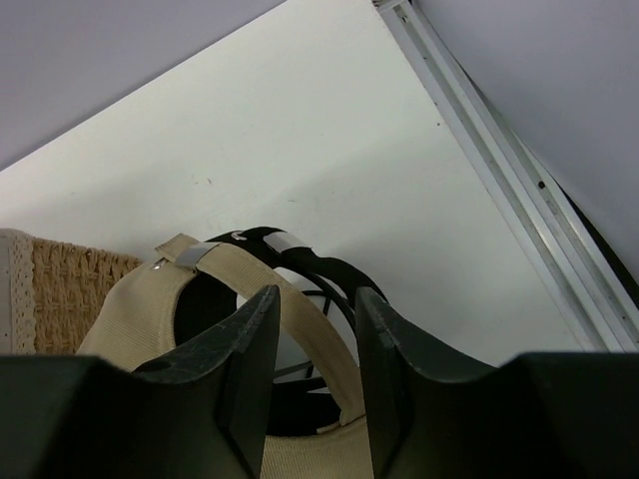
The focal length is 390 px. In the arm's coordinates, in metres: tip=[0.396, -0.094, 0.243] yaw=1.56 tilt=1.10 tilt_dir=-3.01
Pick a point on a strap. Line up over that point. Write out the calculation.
Strap: at (225, 261)
Spot straight below the gripper: (381, 308)
Gap right in the image ~ -0.041 m
Gap up in the image ~ 0.013 m
Image right, in the arm's axes = (cos(yaw), sin(yaw)) = (cos(1.56), sin(1.56)) = (0.011, 1.000)
Image up, in the arm's axes = (-sin(yaw), cos(yaw)) = (-1.000, 0.011)
Move = gap right * image right + gap up * image up = -0.041 * (0.011, 1.000) + 0.013 * (-1.000, 0.011) = (-0.013, -0.041) m
New position = tip + move = (0.396, -0.094) + (-0.013, -0.041) = (0.383, -0.135) m
Length of the move = sqrt((-0.013)**2 + (-0.041)**2) = 0.043 m
Lined up already (within 0.02 m)? 0.043 >= 0.02, so no
